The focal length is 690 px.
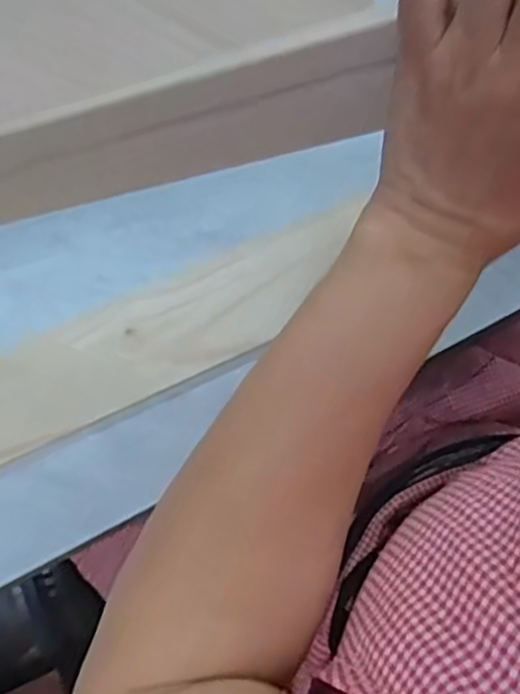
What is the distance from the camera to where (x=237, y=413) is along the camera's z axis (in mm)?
279

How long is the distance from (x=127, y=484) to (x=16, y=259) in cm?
18.4

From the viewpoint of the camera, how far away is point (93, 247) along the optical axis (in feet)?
1.698

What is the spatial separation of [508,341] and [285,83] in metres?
0.392

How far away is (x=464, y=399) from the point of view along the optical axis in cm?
56.1

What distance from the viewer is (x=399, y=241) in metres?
0.269

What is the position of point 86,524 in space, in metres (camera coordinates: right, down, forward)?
(-0.108, 0.110, 0.482)

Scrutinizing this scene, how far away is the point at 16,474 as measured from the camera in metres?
0.501

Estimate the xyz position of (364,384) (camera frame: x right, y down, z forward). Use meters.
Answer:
(0.044, 0.014, 0.280)

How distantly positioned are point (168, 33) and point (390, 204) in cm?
36.6

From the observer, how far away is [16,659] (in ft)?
3.780

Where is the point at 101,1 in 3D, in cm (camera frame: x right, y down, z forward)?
(-12.8, -28.5, 55.7)

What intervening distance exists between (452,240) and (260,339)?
0.236 meters

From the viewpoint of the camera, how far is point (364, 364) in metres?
0.280

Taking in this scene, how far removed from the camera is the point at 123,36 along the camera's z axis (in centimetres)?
55.7

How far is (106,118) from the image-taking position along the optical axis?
307 millimetres

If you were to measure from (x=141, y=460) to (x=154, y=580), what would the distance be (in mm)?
233
